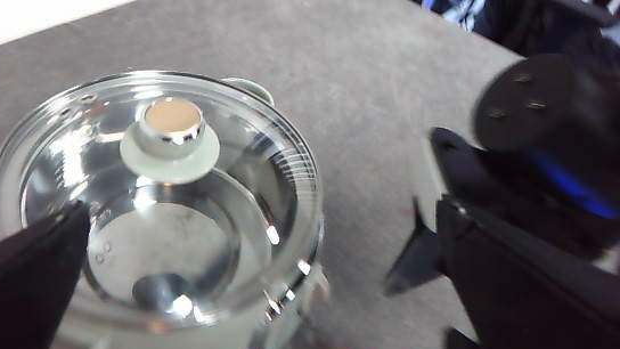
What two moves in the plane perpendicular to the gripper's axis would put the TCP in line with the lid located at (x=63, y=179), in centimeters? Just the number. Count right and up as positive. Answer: (-16.3, -13.0)
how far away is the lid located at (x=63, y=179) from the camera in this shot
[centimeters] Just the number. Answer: 42.4
